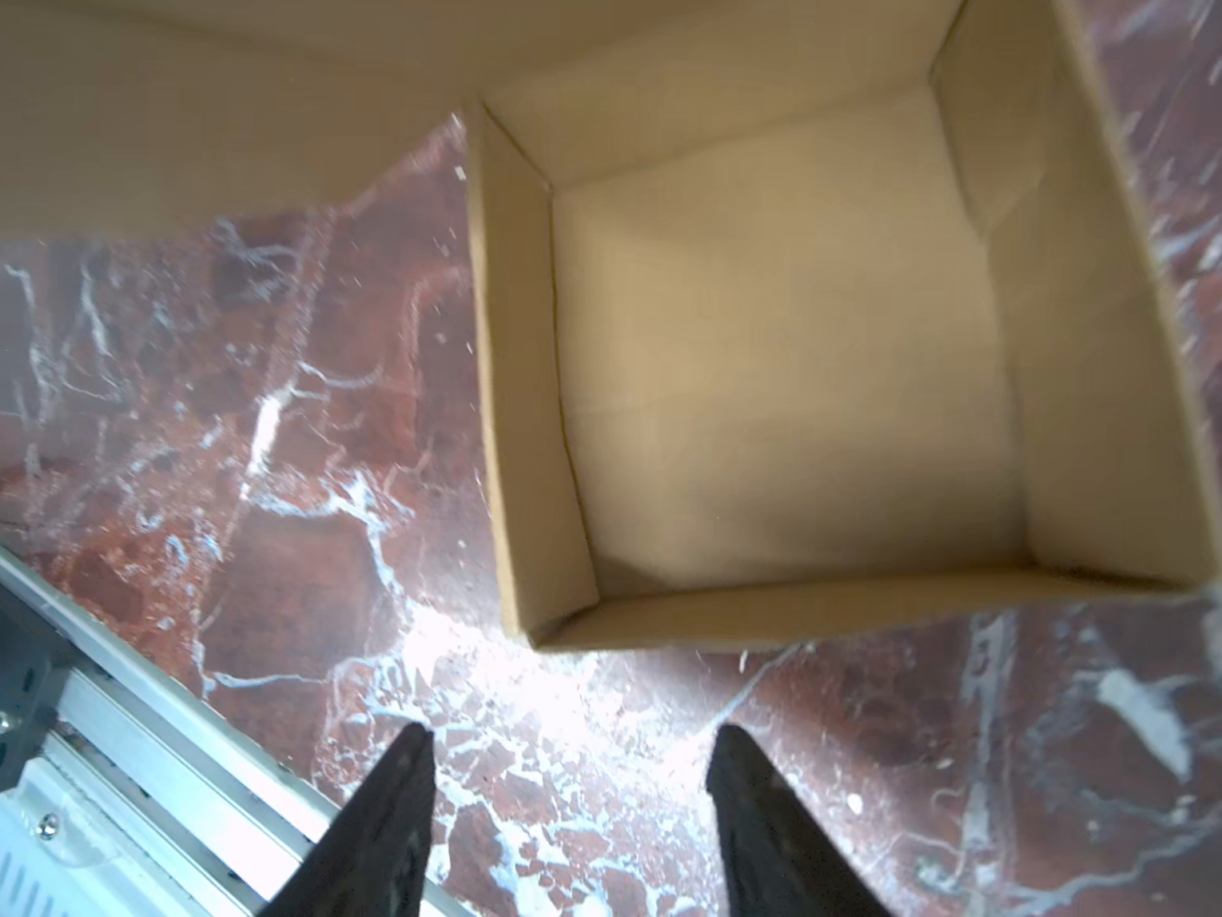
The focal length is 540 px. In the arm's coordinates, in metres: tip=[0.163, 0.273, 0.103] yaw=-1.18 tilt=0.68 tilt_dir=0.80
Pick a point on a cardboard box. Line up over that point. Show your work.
Cardboard box: at (837, 399)
Where the gripper would land: (655, 643)
Gap right in the image ≈ 0.061 m
Gap up in the image ≈ 0.075 m
Image right, in the arm's axes = (cos(yaw), sin(yaw)) = (cos(-1.18), sin(-1.18)) = (0.381, -0.925)
Image up, in the arm's axes = (-sin(yaw), cos(yaw)) = (0.925, 0.381)
Move = gap right * image right + gap up * image up = 0.061 * (0.381, -0.925) + 0.075 * (0.925, 0.381) = (0.093, -0.028) m
Target = tip + move = (0.163, 0.273) + (0.093, -0.028) = (0.256, 0.245) m
Distance to move = sqrt(0.093^2 + (-0.028)^2) = 0.097 m
Already lined up (within 0.02 m)? 0.097 >= 0.02, so no
